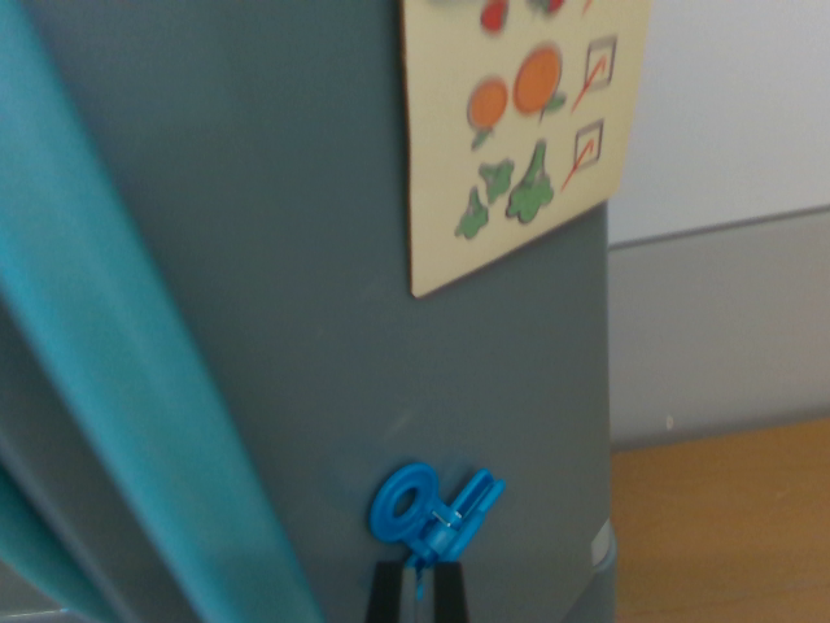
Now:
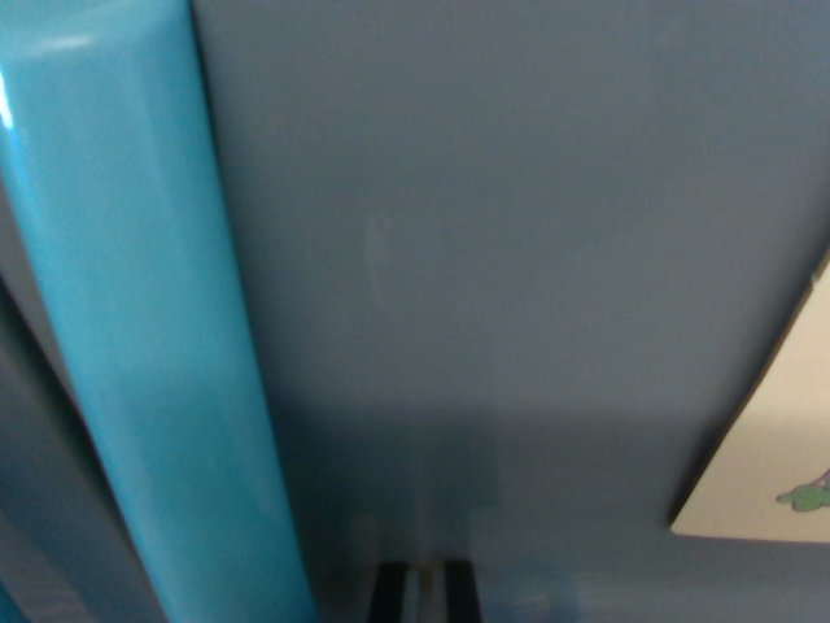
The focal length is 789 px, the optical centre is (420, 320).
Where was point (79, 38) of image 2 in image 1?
out of view
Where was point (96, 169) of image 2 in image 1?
out of view
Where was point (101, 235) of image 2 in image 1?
out of view
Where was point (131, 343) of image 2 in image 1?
out of view
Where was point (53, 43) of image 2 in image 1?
out of view
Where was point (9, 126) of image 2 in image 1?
out of view
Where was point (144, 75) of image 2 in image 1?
out of view
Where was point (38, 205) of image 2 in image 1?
out of view
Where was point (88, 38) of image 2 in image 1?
out of view
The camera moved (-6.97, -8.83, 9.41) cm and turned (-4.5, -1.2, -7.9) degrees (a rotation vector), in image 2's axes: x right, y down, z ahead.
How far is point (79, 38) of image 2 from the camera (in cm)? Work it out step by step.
Match in image 1: out of view, so can't triangulate
Estimated depth ≈ 8.6 cm
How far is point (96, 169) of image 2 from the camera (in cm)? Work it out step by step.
Match in image 1: out of view, so can't triangulate
Estimated depth ≈ 9.0 cm
